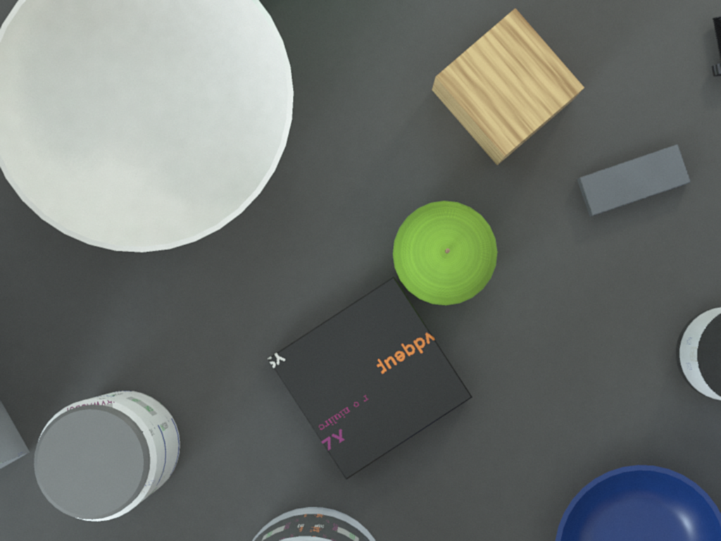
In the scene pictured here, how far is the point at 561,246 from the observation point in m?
1.125

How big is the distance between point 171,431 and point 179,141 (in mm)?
175

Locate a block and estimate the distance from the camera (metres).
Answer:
(634, 180), 1.112 metres

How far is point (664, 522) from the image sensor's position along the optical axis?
1.116 meters

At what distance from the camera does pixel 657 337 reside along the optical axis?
3.686 feet

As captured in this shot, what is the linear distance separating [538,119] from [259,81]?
0.547ft

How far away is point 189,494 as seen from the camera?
1.122 m

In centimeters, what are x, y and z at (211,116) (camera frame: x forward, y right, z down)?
(112.4, -8.9, -9.2)

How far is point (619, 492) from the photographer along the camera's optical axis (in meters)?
1.112

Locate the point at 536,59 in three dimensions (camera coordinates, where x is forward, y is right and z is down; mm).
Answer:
(1068, 101, -120)

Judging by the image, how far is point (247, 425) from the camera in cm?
112.3

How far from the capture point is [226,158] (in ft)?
3.657

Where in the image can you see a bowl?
(141,115)

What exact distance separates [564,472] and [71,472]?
310mm

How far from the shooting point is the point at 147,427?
993 millimetres

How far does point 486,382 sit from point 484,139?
14.8 cm
